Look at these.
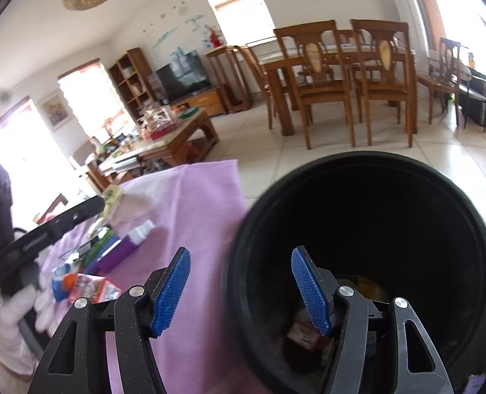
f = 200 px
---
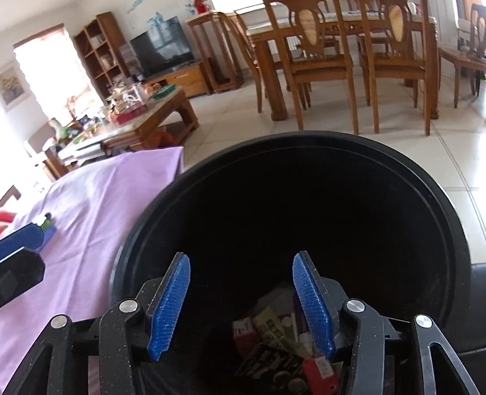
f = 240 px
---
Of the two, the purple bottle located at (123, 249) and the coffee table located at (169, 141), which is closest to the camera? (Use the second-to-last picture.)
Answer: The purple bottle.
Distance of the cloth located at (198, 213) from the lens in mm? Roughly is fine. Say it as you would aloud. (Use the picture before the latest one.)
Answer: Two hundred fifty-three millimetres.
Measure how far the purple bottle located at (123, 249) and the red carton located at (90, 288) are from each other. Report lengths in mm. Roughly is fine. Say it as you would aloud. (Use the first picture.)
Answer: Seventy-eight millimetres.
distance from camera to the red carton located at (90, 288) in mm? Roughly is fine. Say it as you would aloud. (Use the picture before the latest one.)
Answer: One hundred seventy-seven millimetres.
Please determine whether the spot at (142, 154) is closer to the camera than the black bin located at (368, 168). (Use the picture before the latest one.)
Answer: Nope.
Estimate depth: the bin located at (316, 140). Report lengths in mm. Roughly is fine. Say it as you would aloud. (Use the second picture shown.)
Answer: Two hundred forty millimetres.
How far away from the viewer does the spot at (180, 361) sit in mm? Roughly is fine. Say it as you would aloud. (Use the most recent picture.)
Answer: One hundred eighty-seven millimetres.
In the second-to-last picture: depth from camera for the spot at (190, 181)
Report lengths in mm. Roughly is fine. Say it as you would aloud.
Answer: Three hundred twenty-five millimetres.
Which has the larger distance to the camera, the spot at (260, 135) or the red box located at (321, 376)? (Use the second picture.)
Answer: The spot at (260, 135).
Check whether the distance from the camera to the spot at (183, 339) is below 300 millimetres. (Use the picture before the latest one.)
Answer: Yep.
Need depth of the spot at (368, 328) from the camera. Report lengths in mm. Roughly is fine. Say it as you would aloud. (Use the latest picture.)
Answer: Sixty-one millimetres.
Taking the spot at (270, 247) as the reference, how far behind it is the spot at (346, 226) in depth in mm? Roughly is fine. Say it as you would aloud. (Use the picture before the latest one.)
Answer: Sixty-three millimetres.
